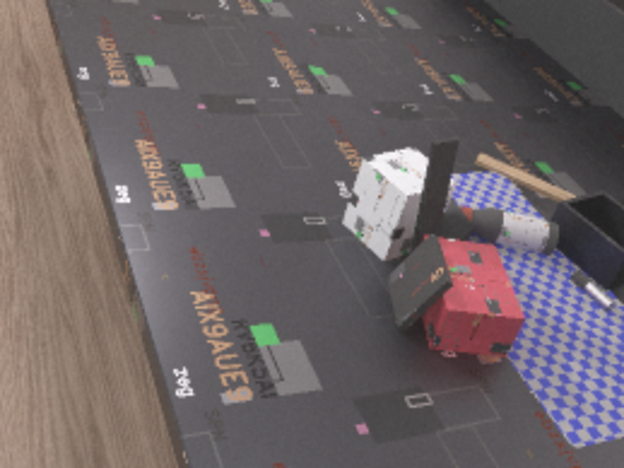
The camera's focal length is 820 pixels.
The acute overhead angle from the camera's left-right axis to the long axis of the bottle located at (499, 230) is 5°.
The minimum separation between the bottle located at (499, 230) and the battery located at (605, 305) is 1.6 inches.
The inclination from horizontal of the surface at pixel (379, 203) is 90°.
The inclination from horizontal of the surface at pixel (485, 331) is 90°.
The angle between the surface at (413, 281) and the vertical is 24°.
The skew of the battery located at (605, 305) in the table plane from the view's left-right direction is 58°.
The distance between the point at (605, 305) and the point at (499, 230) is 6.4 inches.
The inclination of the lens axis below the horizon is 36°.
